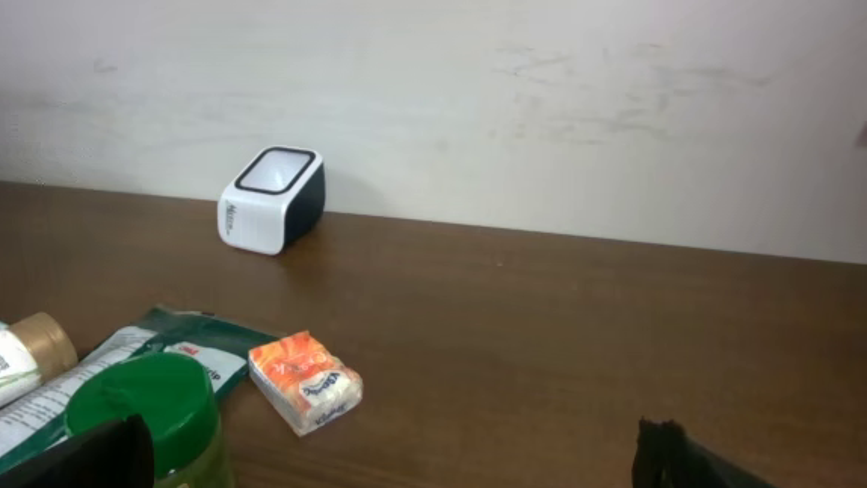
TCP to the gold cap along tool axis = 8.8 inches
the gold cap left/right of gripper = left
